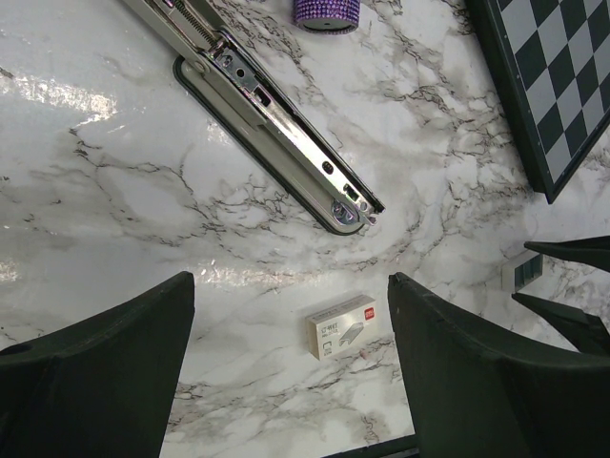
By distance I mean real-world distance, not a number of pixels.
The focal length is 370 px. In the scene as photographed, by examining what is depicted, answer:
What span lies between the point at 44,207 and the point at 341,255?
0.184 meters

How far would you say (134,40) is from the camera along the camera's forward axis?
7.22 inches

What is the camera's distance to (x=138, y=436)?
9.9cm

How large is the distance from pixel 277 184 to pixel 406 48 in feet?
0.462

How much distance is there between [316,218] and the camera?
0.836ft

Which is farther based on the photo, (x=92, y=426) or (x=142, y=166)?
(x=142, y=166)

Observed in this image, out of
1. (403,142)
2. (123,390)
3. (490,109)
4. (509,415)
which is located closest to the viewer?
(509,415)

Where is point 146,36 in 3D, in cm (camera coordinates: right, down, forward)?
(-8.1, -9.9, 18.6)

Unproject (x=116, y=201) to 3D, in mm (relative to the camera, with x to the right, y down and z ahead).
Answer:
(-100, -17, 194)

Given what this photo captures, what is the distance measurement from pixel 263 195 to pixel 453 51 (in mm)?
196

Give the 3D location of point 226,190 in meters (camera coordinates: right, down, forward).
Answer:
(-0.048, -0.026, 0.223)

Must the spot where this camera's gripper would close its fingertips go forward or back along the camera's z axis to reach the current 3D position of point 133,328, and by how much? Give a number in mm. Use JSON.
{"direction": "back", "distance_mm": 53}

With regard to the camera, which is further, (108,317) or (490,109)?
(490,109)

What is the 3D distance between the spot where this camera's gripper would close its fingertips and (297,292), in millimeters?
117

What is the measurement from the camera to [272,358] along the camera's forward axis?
0.867ft

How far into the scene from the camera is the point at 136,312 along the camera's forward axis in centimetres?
10.1

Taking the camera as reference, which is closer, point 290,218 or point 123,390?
point 123,390

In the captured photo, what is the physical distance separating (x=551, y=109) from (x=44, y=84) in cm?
39.0

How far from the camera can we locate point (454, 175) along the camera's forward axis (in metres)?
0.323

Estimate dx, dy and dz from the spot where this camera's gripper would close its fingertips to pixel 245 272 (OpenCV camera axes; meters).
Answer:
(-0.034, 0.006, 0.091)

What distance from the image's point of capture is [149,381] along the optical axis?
0.347ft

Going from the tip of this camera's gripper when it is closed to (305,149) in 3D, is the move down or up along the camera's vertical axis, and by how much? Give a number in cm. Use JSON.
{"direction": "up", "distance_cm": 6.6}

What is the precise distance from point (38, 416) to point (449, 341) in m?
0.082

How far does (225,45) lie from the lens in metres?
0.180

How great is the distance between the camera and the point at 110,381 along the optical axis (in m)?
0.085

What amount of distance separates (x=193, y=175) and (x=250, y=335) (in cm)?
11.2

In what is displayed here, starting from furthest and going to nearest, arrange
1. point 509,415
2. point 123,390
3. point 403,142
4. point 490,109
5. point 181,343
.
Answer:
1. point 490,109
2. point 403,142
3. point 181,343
4. point 123,390
5. point 509,415
